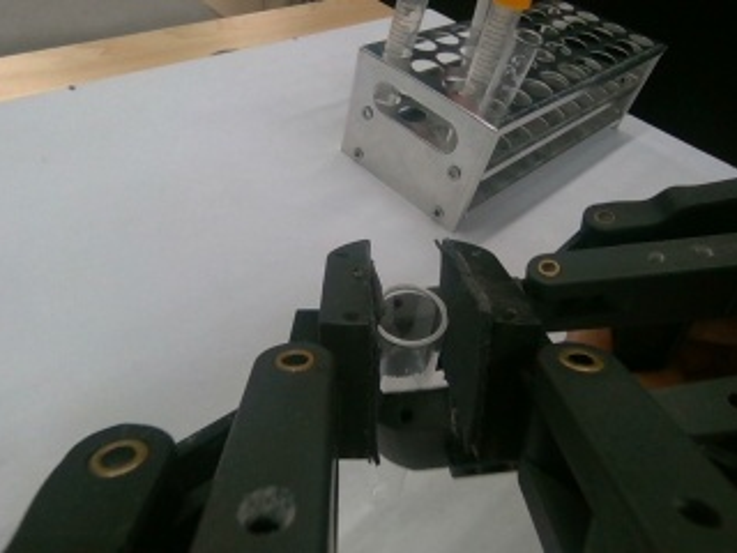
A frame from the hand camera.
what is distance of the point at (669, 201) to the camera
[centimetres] 12.7
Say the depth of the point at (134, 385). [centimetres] 20.4
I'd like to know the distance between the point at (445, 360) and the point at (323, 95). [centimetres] 33.8
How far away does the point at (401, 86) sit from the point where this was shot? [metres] 0.285
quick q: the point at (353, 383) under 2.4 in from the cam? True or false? False
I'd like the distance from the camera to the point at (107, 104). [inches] 13.0
